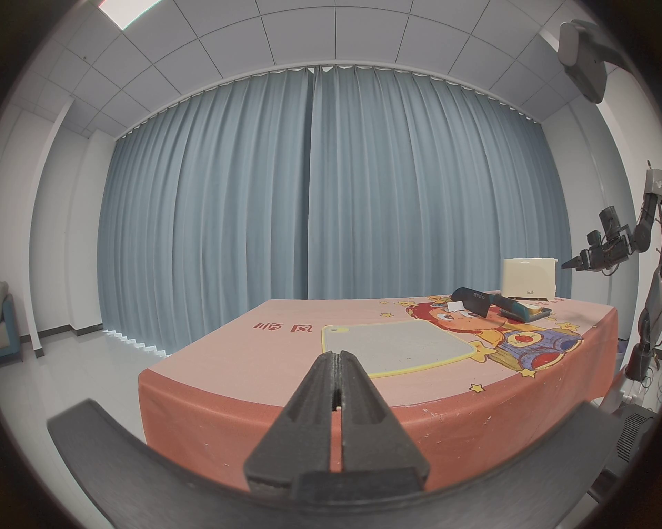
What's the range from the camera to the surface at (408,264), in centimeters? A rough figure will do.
118 cm

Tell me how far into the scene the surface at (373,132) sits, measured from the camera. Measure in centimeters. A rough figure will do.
120 cm

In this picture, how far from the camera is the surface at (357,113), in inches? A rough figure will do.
47 in

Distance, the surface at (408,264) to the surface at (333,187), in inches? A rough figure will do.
30 in

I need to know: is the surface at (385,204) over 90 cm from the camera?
Yes

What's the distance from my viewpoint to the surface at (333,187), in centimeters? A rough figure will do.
120 cm

